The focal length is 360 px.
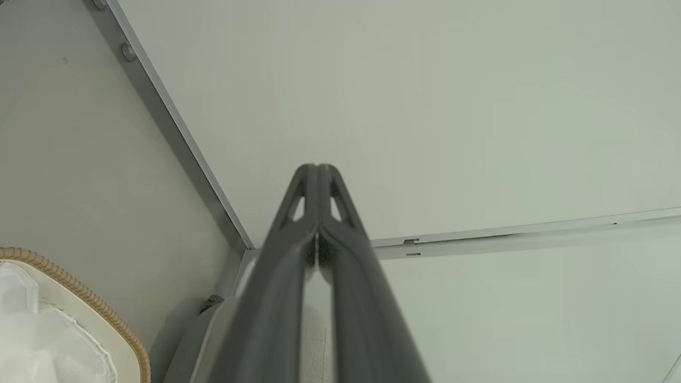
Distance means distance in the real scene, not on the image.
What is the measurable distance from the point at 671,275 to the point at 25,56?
53.30 inches

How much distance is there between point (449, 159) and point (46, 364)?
724 millimetres

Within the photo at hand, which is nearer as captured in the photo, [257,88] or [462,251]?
[257,88]

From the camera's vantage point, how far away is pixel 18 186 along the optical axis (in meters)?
0.449

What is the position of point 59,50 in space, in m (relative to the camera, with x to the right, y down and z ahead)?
(-0.481, -0.244, 0.544)

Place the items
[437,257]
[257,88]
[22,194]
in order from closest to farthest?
[22,194], [257,88], [437,257]

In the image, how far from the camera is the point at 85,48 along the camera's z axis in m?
0.601

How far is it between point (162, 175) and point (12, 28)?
37.1 cm

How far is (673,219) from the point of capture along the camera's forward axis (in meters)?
0.738

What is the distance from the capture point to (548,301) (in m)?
0.953

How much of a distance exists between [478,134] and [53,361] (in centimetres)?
75.4

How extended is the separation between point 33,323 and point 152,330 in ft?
1.080

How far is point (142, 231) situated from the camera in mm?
673

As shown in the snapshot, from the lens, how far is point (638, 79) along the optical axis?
60.0 cm

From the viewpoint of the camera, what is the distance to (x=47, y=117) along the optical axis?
1.672 ft

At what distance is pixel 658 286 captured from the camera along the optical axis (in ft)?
2.835

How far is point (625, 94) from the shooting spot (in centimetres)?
61.9

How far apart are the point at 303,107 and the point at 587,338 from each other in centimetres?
98.5

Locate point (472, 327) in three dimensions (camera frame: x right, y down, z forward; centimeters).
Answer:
(37.6, 38.6, 104.4)

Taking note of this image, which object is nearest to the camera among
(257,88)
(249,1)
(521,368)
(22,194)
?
(22,194)

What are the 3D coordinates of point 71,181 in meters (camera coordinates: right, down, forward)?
(-0.442, -0.016, 0.535)

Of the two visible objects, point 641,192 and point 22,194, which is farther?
point 641,192

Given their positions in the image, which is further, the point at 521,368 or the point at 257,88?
the point at 521,368
